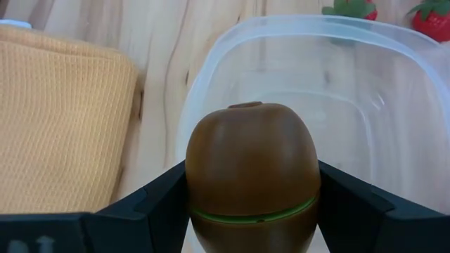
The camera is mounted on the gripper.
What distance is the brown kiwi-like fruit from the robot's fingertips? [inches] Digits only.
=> 1.6
